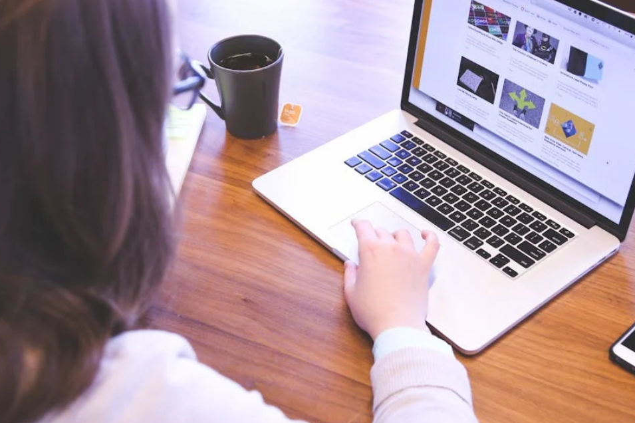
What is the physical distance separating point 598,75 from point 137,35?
53 centimetres

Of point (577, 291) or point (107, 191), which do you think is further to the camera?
point (577, 291)

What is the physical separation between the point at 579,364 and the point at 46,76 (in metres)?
0.59

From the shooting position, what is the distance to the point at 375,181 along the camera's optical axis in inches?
39.0

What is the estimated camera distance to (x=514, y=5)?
0.89m

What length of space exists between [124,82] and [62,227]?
11 centimetres

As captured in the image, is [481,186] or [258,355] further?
[481,186]

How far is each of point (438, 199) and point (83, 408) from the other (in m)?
0.57

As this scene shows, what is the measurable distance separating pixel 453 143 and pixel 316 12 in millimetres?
462

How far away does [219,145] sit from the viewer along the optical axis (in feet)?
3.52

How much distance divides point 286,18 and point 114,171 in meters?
0.86

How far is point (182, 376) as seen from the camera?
0.56 meters

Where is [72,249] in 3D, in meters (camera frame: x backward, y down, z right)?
(-0.55, 0.03, -0.18)

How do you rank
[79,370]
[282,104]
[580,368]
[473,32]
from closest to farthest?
[79,370], [580,368], [473,32], [282,104]

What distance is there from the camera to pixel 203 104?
1129 mm

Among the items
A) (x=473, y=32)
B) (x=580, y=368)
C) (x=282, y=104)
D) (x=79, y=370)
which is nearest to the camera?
(x=79, y=370)

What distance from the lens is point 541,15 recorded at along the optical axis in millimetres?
865

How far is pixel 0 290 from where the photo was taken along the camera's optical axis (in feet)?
1.68

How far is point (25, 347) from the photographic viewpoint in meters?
0.51

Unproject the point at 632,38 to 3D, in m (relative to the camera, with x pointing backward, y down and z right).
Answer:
(-0.78, -0.18, 0.33)

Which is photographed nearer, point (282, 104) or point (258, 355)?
point (258, 355)

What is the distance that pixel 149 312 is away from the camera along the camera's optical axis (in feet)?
2.72

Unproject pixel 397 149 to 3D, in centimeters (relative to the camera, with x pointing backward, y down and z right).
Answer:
(-104, -9, 11)
